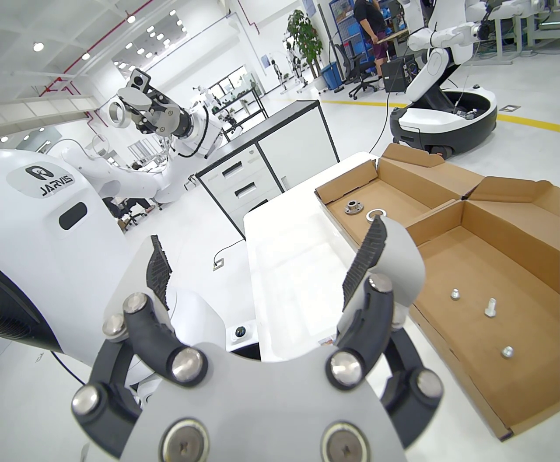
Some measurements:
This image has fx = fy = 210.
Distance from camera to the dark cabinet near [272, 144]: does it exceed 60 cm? Yes
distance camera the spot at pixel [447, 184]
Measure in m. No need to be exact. 0.46 m
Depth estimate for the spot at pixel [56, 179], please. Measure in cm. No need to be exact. 32 cm
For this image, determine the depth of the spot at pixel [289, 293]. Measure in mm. 523 mm
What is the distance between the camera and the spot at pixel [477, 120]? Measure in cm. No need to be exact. 131 cm
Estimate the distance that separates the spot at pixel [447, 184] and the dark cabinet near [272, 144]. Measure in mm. 806 mm
